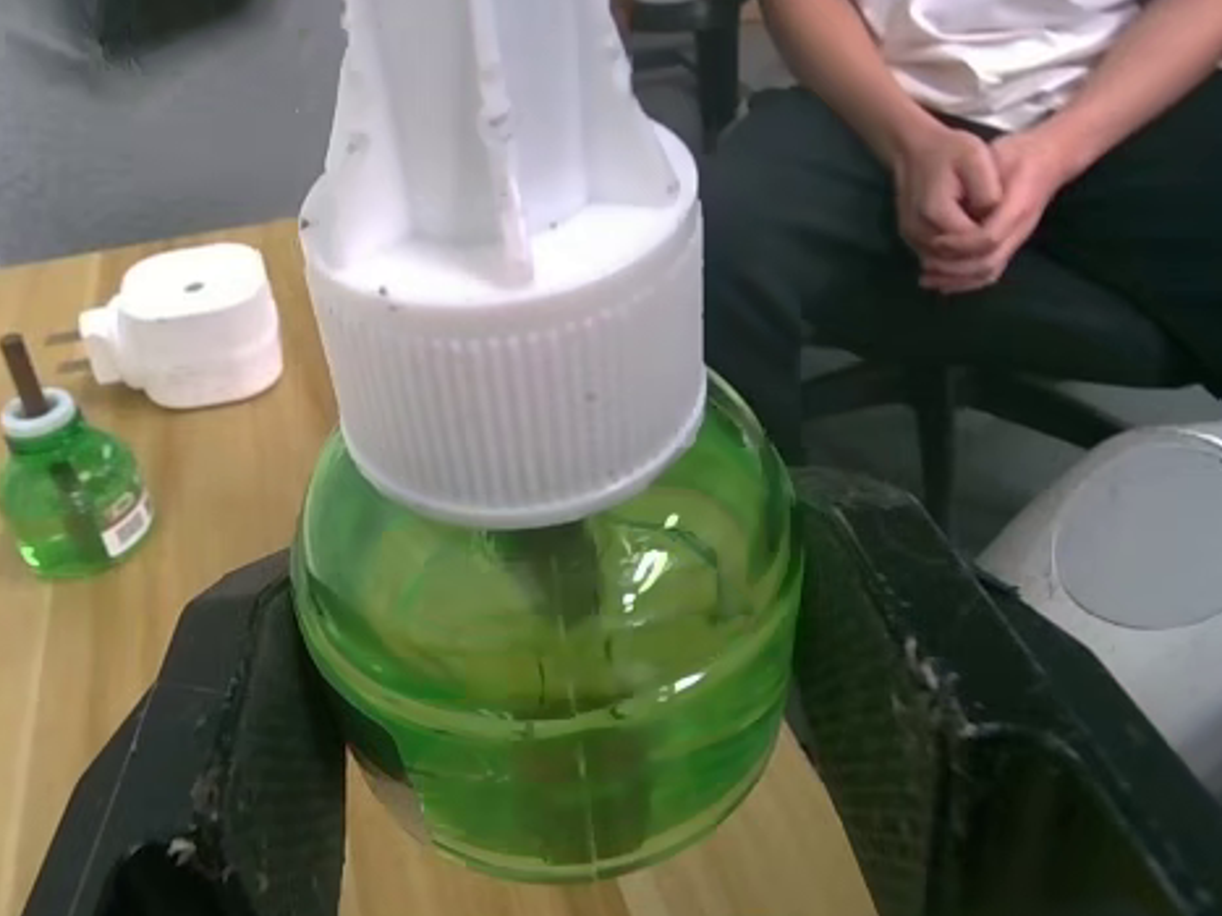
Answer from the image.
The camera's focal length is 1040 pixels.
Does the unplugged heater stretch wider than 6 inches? no
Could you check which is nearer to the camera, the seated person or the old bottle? old bottle
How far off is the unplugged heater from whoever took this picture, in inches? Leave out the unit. 14.8
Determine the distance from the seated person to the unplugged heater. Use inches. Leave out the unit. 30.2
